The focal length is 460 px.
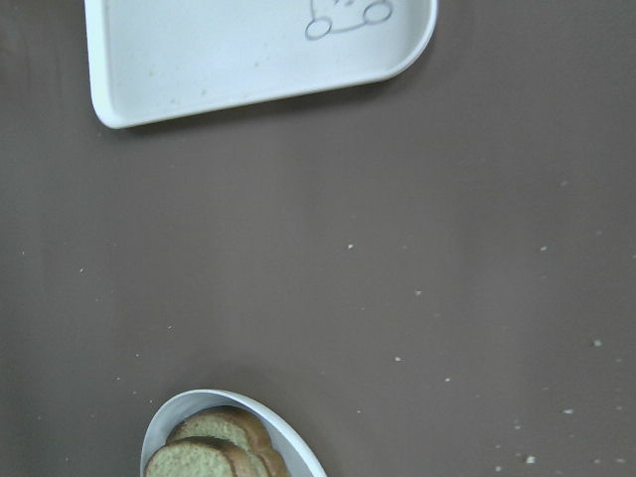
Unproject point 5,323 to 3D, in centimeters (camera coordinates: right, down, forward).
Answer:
(-38.0, 10.5, 55.5)

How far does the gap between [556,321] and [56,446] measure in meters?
0.542

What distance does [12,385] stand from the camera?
1.836 feet

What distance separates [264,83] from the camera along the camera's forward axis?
32.1 cm

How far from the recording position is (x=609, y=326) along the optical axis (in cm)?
23.0

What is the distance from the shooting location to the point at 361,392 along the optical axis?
307 mm

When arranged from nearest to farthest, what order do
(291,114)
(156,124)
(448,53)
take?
(448,53)
(291,114)
(156,124)

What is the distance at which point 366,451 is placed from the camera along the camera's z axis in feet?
1.014

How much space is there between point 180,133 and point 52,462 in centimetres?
42.6

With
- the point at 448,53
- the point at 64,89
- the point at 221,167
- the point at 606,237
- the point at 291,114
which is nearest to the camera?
the point at 606,237

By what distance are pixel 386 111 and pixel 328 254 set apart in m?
0.100

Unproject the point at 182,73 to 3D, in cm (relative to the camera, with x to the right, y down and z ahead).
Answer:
(-10.8, -13.0, 36.3)

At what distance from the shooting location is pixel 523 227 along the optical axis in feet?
0.808

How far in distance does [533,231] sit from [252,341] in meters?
0.214

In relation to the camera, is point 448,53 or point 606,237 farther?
point 448,53

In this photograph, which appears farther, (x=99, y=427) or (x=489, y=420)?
(x=99, y=427)

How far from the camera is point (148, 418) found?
427 millimetres

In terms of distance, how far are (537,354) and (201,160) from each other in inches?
10.65

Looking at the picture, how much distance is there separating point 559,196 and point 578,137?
0.030 metres

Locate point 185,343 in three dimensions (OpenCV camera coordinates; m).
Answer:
(-0.114, 0.091, 0.392)

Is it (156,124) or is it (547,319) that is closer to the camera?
(547,319)

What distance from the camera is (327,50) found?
0.294 metres

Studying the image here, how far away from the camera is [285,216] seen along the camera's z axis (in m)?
0.326
